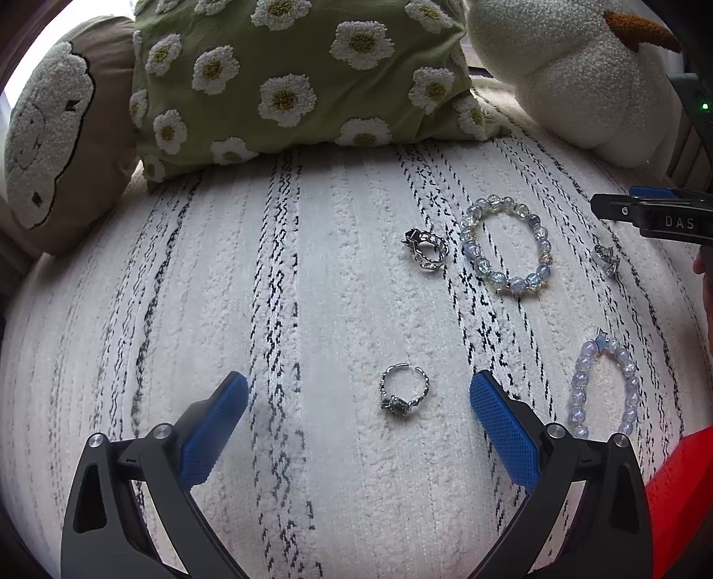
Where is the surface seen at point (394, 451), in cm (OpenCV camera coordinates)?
(1.7, 6.7, 10.4)

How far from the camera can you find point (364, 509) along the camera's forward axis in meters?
0.09

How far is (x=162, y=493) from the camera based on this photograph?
1.54 inches

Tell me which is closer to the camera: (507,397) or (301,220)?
(507,397)

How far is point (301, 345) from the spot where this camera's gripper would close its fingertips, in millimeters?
29

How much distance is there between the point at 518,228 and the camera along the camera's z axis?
0.16 m

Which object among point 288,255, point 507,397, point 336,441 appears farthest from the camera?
point 288,255

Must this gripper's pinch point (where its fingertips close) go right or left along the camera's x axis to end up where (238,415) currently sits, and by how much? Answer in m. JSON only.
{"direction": "left", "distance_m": 0.048}

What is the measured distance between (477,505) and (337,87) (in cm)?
27.0

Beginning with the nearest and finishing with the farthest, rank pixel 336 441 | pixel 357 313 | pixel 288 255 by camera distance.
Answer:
1. pixel 336 441
2. pixel 357 313
3. pixel 288 255

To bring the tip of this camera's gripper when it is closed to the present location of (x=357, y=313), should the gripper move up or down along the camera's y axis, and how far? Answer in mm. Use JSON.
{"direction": "up", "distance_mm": 26}

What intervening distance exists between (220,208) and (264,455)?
0.18 meters

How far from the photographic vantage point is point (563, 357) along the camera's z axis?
113mm

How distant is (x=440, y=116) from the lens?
193mm

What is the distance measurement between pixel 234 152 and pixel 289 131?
5.6 cm

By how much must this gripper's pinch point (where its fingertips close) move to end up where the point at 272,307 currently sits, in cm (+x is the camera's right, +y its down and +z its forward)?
(-4.5, -2.9, 1.5)

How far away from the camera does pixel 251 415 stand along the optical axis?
0.383ft

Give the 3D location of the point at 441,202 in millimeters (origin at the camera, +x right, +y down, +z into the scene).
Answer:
(60, -64, 175)

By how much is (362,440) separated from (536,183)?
0.23 metres

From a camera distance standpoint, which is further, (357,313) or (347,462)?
(357,313)

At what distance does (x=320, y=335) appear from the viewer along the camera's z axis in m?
0.14

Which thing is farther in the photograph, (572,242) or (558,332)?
(572,242)

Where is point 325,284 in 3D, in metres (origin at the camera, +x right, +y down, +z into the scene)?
(-0.016, -0.006, 0.149)

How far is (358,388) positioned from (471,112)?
0.25 meters

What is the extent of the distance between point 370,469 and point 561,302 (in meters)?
0.14

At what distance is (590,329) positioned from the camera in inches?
4.63

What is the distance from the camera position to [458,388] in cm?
11.5
